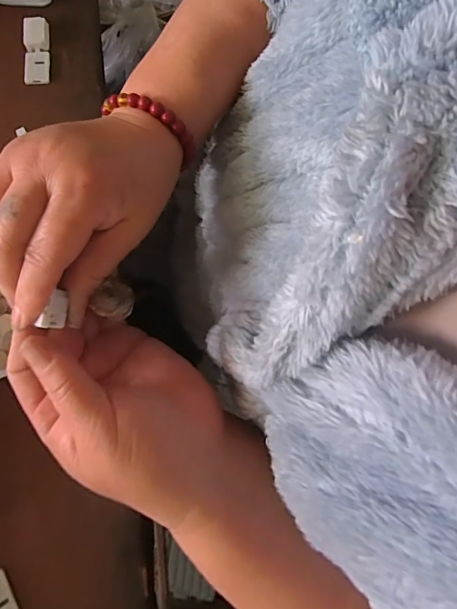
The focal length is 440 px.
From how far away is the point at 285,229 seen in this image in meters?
0.21

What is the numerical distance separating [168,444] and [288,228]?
0.12m

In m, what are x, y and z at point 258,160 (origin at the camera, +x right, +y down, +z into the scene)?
(0.015, -0.077, 0.219)

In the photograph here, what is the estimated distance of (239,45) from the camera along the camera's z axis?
0.23 m

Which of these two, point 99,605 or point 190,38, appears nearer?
point 190,38

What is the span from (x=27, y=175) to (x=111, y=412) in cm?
11.5

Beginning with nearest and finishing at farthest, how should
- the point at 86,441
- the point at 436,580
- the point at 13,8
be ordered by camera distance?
the point at 436,580, the point at 86,441, the point at 13,8

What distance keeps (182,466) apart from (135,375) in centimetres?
5.0

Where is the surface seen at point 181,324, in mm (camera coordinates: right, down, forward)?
(-43, 8, 392)

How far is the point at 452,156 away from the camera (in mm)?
127

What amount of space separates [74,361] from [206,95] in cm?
15.8

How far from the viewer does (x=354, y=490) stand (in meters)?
0.21

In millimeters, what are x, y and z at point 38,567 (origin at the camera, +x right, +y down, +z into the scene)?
(-123, 148, 327)

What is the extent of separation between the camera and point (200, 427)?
0.25 metres

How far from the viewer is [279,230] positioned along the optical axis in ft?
0.72

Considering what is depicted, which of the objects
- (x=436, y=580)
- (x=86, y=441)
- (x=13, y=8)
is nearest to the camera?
(x=436, y=580)

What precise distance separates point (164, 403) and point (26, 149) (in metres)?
0.14

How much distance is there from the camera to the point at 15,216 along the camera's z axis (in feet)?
0.58

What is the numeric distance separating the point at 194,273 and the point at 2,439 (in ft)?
0.58

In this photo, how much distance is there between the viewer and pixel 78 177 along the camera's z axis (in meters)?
0.18

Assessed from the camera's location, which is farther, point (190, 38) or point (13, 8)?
point (13, 8)

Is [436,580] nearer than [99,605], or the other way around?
[436,580]

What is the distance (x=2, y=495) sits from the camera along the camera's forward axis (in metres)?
0.32
